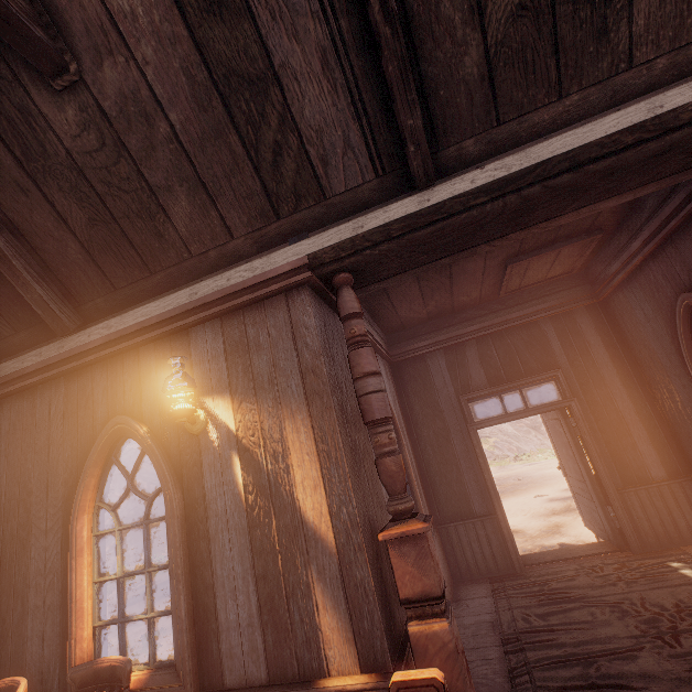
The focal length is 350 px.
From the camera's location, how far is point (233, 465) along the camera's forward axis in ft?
9.75

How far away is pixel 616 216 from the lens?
456 centimetres

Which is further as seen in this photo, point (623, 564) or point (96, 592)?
point (623, 564)

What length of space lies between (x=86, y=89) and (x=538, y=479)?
21.5 metres

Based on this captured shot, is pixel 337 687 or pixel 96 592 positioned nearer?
pixel 337 687

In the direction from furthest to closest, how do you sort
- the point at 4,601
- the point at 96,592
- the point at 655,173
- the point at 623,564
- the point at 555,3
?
the point at 623,564
the point at 4,601
the point at 96,592
the point at 655,173
the point at 555,3

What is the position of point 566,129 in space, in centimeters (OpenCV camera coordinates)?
(180, -177, 286)

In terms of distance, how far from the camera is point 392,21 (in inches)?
94.8

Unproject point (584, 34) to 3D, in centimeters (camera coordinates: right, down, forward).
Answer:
(175, -229, 258)

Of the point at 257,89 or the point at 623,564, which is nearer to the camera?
the point at 257,89

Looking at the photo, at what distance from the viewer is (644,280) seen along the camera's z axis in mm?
4769

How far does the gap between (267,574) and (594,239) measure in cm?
560

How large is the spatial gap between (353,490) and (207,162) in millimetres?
3030

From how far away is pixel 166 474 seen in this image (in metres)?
3.05

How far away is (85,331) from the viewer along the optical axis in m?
3.75

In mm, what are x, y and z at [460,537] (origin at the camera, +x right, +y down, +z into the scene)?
(1877, 3146, 5803)

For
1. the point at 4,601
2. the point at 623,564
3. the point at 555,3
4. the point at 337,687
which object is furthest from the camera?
the point at 623,564

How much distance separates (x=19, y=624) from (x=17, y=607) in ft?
0.46

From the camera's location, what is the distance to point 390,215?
2.97 metres

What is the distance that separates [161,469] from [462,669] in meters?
2.66

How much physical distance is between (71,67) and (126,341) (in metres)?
2.29

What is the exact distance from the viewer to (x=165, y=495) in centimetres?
303

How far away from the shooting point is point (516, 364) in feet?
20.3
